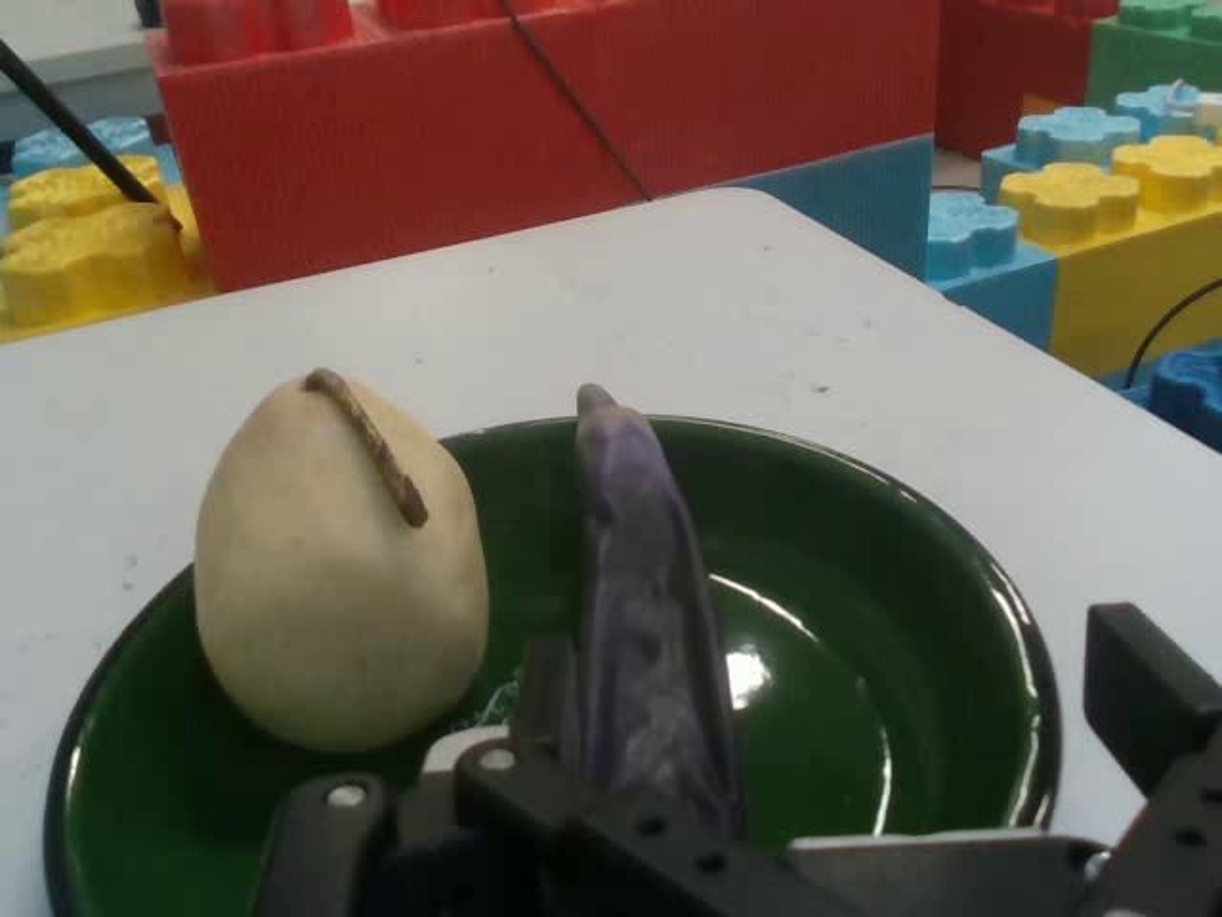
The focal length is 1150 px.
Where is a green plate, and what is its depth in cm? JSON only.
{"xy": [917, 575], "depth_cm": 29.7}
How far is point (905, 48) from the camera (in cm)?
92.6
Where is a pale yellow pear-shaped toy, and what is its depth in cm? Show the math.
Position in the image: (344, 562)
Endpoints: (340, 377), (340, 751)
Size in the image = 751 - 377 = 374 px
Real size ≈ 8.9 cm
Distance = focal length * real size / size in the image = 1150 * 8.9 / 374 = 27.4 cm
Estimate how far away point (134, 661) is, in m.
0.280
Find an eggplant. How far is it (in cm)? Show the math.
Position in the image: (640, 610)
Endpoints: (581, 612), (711, 603)
Size in the image = sqrt((711 - 581)^2 + (612 - 603)^2) = 130 px
Real size ≈ 3.1 cm
Distance = focal length * real size / size in the image = 1150 * 3.1 / 130 = 27.4 cm
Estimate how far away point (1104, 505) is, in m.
0.357
